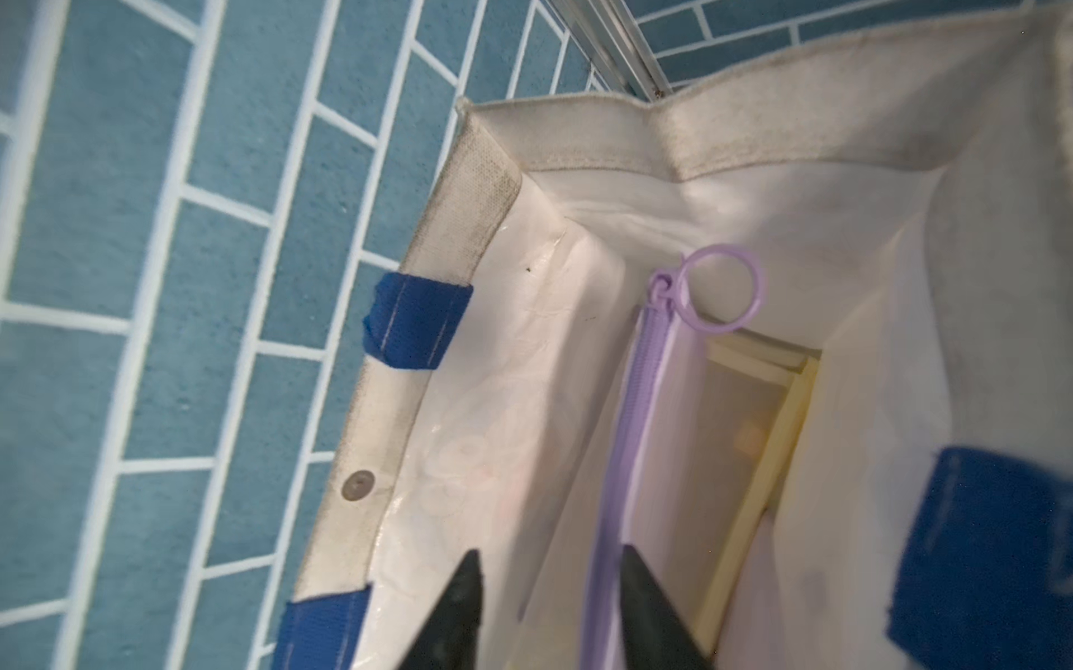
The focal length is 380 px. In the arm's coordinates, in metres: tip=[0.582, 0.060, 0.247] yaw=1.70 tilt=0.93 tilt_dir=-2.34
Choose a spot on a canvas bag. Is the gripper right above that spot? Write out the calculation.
Canvas bag: at (582, 130)
Where the gripper would land: (744, 483)
Gap right in the picture: about 0.014 m, ignoring height (the point only appears left of the landing spot because of the viewpoint)
Gap up in the picture: about 0.110 m
Picture right, in the arm's axes = (cos(yaw), sin(yaw)) = (cos(1.70), sin(1.70)) = (-0.129, 0.992)
Picture up, in the arm's axes = (-sin(yaw), cos(yaw)) = (-0.992, -0.129)
Move = gap right * picture right + gap up * picture up = 0.014 * (-0.129, 0.992) + 0.110 * (-0.992, -0.129) = (-0.111, 0.000) m
Target = tip + move = (0.582, 0.060) + (-0.111, 0.000) = (0.471, 0.060) m
Length of the move = sqrt((-0.111)^2 + 0.000^2) = 0.111 m
Lined up (within 0.02 m)? 0.111 >= 0.02, so no
